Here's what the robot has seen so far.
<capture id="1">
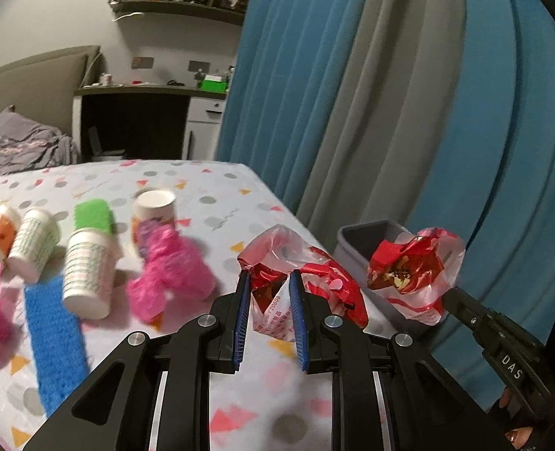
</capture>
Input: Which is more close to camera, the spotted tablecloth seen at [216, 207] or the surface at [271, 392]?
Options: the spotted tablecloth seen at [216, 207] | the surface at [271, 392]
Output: the surface at [271, 392]
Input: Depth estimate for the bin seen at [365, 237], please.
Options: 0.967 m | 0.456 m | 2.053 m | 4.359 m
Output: 0.456 m
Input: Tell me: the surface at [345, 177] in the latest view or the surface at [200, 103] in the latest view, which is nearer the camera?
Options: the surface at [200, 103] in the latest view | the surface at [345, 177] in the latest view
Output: the surface at [345, 177] in the latest view
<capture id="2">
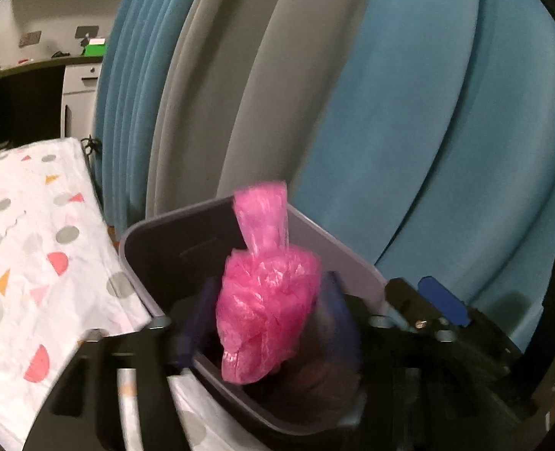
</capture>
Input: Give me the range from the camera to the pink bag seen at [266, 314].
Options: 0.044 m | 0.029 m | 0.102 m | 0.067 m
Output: 0.102 m
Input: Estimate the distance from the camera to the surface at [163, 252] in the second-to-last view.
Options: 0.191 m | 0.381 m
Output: 0.191 m
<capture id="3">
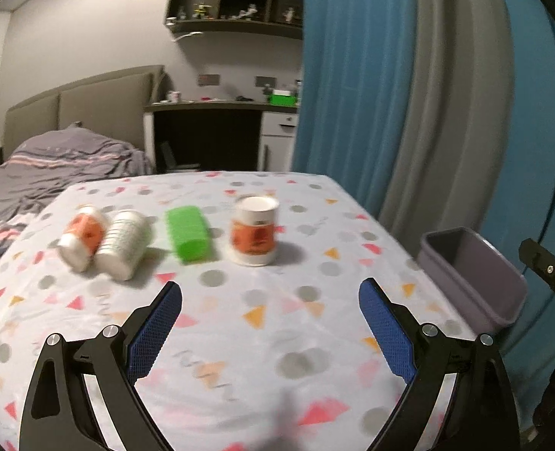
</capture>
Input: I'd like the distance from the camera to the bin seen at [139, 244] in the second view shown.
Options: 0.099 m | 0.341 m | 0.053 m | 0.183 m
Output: 0.183 m
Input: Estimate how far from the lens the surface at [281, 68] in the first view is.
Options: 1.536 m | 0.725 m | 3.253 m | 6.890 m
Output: 0.725 m
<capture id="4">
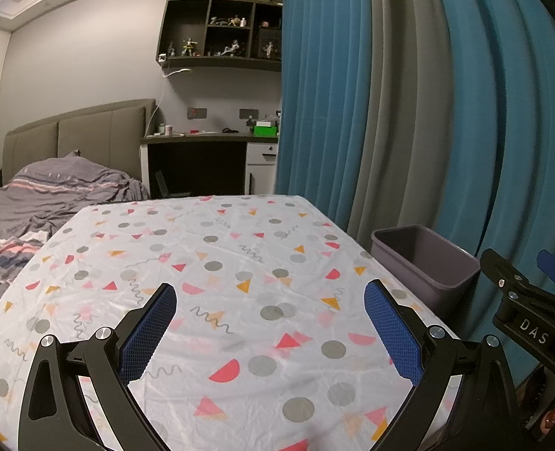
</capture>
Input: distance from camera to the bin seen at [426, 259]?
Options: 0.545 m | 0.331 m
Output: 0.545 m
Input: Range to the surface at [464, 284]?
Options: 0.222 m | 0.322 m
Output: 0.322 m
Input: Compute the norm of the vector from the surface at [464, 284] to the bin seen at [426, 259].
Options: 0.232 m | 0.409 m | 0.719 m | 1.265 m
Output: 0.232 m
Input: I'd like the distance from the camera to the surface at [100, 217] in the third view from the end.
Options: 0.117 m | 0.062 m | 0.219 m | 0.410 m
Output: 0.219 m
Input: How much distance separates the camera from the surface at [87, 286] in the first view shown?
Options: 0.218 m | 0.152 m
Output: 0.152 m
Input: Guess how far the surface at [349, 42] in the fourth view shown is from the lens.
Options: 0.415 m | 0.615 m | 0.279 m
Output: 0.615 m
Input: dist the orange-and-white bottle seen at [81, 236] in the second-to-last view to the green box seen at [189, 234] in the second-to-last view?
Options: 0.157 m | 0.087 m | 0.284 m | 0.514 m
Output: 0.157 m
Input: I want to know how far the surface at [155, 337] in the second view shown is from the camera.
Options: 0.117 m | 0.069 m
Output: 0.069 m
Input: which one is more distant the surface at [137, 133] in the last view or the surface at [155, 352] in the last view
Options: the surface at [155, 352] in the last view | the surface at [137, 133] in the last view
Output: the surface at [137, 133] in the last view
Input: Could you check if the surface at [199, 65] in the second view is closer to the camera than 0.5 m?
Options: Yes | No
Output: Yes
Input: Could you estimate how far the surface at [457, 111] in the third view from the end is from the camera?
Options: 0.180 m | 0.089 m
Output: 0.180 m
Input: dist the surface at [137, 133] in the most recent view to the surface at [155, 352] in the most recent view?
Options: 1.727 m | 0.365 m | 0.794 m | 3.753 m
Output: 1.727 m
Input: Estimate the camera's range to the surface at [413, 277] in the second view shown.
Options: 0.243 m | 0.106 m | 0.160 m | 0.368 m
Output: 0.243 m
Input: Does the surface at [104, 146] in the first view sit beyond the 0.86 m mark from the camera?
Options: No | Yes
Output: Yes
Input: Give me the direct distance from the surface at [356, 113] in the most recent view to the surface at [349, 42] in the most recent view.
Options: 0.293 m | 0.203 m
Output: 0.293 m
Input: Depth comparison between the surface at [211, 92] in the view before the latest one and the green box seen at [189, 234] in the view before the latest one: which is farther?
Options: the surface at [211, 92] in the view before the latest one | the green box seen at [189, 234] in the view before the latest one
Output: the surface at [211, 92] in the view before the latest one
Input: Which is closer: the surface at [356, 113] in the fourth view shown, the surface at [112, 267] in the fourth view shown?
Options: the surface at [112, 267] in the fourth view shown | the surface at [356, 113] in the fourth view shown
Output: the surface at [112, 267] in the fourth view shown
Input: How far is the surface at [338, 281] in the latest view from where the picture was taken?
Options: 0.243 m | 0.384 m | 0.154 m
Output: 0.384 m
